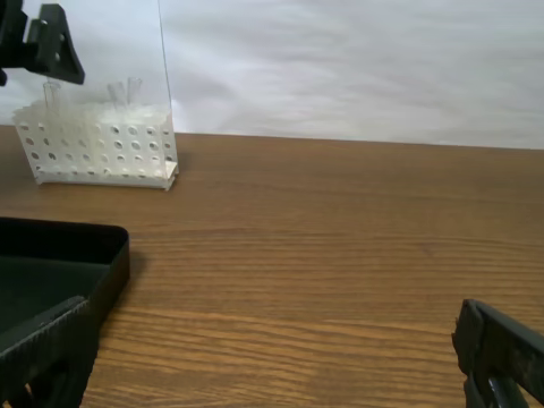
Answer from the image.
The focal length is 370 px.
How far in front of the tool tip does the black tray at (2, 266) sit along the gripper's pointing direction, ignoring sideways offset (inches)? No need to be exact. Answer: That'd be 8 in.
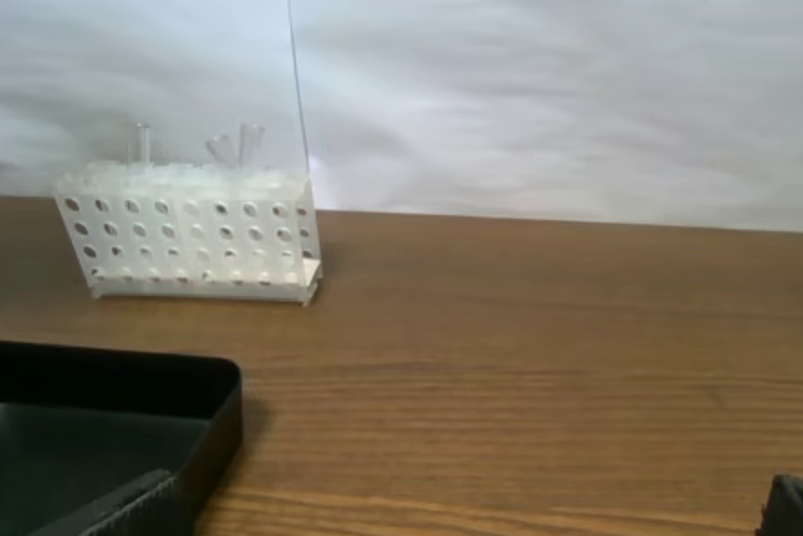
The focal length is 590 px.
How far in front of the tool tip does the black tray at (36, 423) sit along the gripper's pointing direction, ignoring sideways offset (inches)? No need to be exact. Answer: That'd be 8 in.
